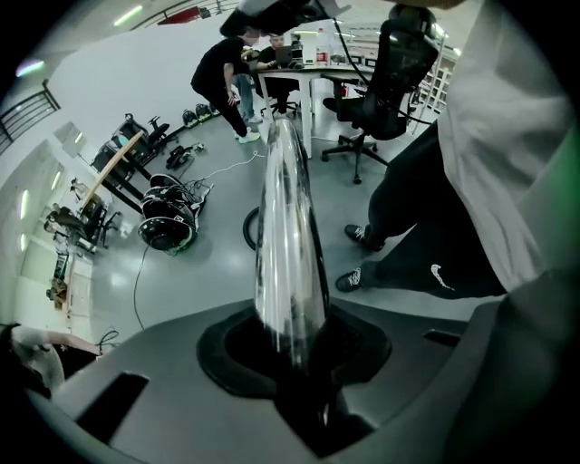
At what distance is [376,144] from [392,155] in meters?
0.220

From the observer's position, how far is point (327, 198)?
1.017m

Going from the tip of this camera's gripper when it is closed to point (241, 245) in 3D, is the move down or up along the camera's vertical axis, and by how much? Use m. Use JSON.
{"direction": "down", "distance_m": 0.065}

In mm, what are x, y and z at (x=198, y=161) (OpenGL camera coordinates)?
(-1223, 903, -1552)

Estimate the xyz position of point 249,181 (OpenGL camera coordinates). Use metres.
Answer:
(-0.366, 0.432, -1.204)

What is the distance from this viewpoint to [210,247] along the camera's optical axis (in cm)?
94.3

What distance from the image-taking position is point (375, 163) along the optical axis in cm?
114.5

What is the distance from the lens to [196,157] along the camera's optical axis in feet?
5.363

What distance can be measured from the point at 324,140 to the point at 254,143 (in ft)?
2.815

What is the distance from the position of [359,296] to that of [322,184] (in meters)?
0.864

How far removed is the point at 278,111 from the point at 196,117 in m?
2.324

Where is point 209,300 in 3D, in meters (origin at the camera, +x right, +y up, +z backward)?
(-0.525, -0.478, -0.771)

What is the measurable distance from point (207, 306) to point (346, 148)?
5.501 feet

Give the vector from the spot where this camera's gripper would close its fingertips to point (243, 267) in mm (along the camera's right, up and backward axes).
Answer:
(-308, -205, -740)

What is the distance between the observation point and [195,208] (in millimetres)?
1058

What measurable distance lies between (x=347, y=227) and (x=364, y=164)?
75.2 centimetres

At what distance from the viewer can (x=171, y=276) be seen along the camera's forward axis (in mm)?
868

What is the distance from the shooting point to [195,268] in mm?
879

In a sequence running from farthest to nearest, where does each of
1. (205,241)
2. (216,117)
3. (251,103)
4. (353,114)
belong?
(216,117)
(251,103)
(205,241)
(353,114)

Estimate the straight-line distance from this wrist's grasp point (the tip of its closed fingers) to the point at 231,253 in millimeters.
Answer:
903

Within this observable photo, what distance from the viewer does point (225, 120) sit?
2192mm

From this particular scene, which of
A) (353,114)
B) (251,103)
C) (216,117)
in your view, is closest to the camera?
(353,114)

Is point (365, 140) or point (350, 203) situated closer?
point (350, 203)

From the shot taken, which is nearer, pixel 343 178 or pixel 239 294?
pixel 239 294

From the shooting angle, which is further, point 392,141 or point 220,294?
point 392,141

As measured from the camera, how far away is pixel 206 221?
3.478ft

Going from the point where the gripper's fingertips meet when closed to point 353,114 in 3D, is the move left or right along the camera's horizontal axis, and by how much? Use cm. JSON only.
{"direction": "right", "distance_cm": 40.2}
